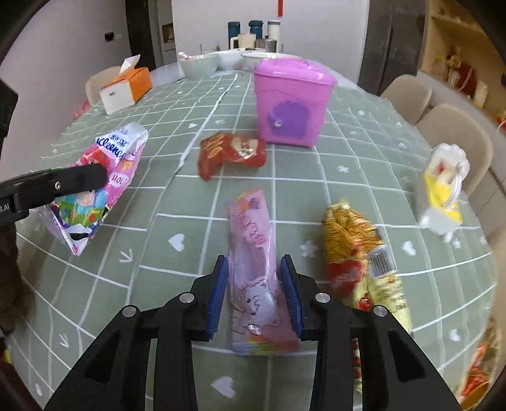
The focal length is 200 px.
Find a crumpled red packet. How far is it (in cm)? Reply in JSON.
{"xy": [230, 151], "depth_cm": 16.9}
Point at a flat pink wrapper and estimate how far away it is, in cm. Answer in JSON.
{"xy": [256, 269], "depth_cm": 11.3}
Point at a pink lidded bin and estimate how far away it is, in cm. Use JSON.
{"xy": [291, 104], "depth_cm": 16.6}
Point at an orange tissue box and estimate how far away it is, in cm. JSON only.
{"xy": [126, 88], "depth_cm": 30.0}
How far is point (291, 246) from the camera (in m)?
0.14
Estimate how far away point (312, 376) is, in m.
0.08
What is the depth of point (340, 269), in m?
0.10
